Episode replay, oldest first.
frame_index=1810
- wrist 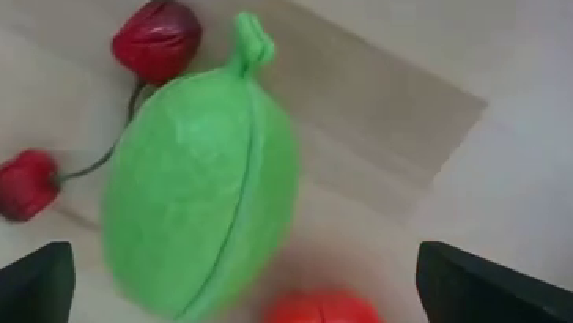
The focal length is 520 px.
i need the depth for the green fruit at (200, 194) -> 11.4 cm.
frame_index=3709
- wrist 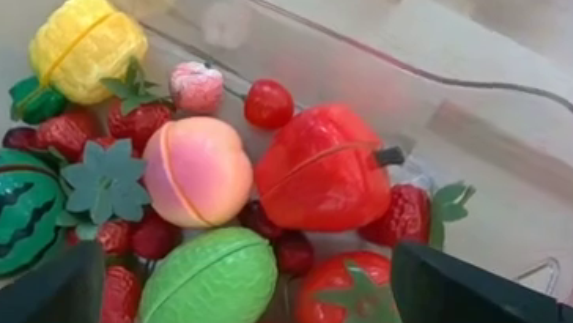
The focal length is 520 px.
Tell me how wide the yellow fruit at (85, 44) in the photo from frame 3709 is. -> 4.5 cm.
